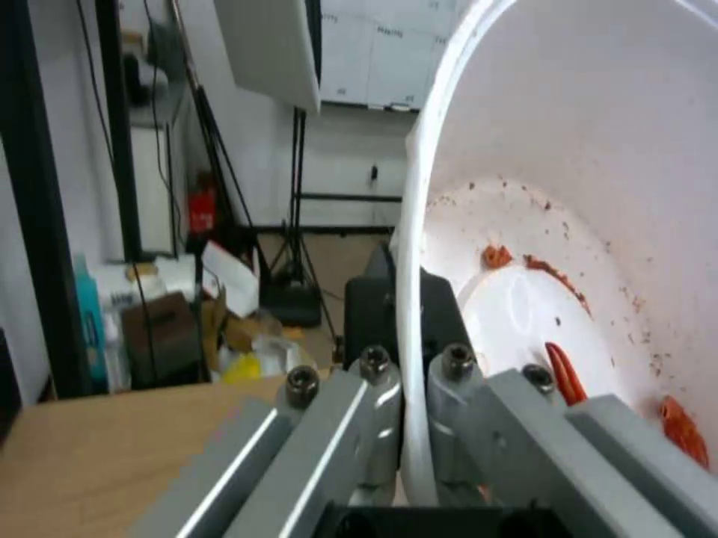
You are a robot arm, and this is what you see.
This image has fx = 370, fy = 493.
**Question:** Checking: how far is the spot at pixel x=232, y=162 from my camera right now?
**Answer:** 101.7 in

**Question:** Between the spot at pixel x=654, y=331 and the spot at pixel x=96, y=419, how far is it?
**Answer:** 23.4 in

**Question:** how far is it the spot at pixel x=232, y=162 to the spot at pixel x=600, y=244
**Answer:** 103.7 in

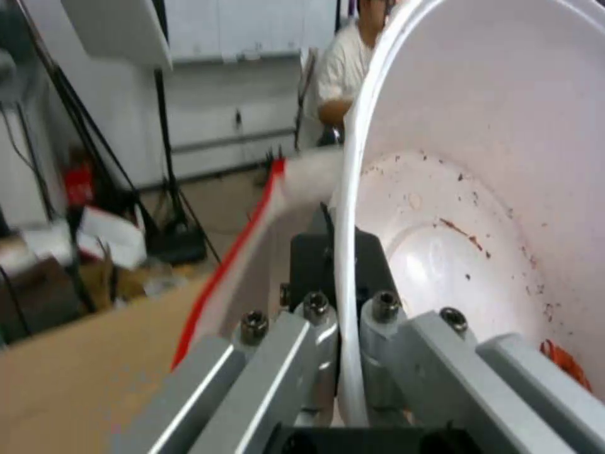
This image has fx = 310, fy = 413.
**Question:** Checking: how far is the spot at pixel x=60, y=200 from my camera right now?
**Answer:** 71.6 in

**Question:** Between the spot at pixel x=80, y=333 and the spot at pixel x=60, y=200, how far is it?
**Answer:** 69.1 in

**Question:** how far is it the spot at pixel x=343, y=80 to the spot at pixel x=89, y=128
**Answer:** 73.5 in

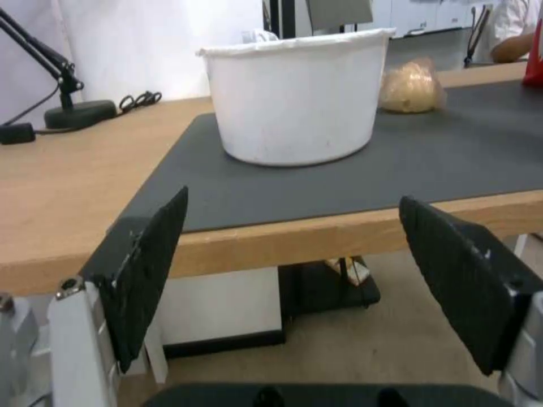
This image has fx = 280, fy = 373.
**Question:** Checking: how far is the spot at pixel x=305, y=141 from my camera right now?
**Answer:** 10.7 in

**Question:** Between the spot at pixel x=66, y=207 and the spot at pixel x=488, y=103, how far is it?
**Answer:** 23.7 in

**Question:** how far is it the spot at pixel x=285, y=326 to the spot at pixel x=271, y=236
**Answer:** 41.5 in

